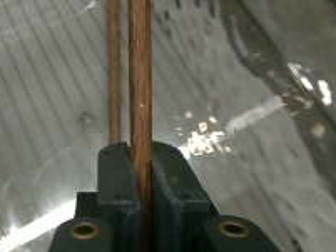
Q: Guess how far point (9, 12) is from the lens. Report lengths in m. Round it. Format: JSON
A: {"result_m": 0.23}
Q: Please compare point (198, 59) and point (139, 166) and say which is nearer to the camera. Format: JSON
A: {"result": "point (139, 166)"}
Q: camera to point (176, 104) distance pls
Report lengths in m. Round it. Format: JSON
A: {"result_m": 0.23}
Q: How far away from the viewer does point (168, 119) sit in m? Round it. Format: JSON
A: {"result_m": 0.22}
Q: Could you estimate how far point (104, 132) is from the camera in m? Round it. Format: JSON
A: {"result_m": 0.21}
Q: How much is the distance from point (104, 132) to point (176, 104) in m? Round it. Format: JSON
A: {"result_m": 0.05}
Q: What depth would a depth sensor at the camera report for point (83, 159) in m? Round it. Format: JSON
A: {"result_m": 0.21}
